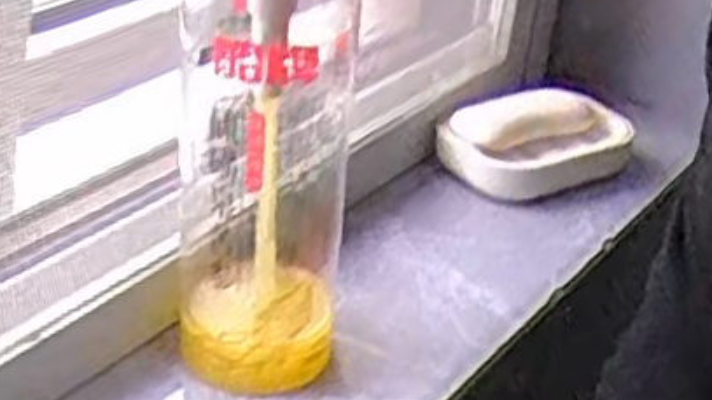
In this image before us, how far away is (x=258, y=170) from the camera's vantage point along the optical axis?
15.31 inches

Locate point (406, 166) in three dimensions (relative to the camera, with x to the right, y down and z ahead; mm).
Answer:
(27, -18, 591)

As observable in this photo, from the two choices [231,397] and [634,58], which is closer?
[231,397]

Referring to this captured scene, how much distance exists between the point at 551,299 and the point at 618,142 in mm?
130

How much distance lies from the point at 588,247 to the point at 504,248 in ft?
0.147

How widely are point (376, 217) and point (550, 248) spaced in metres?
0.086

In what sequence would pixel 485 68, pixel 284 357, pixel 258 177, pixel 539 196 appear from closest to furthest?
pixel 258 177
pixel 284 357
pixel 539 196
pixel 485 68

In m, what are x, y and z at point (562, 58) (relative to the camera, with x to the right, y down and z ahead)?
(0.124, -0.085, 0.672)

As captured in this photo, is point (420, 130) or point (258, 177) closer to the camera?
point (258, 177)

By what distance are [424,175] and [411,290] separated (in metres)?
0.103

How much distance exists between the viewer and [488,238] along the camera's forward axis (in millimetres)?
545

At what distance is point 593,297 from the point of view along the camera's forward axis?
53.1 centimetres

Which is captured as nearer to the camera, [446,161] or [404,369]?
[404,369]

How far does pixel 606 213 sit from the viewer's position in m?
0.572

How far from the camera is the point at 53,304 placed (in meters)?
0.413

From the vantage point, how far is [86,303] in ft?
1.389

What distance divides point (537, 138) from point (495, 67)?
69mm

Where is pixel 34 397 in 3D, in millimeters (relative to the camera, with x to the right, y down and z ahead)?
(-120, 74, 413)

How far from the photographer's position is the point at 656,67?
652 mm

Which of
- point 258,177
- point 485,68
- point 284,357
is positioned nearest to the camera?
point 258,177

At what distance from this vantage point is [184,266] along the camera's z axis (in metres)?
0.457

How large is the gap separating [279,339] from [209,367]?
0.104ft

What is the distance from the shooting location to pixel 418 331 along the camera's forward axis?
19.07 inches
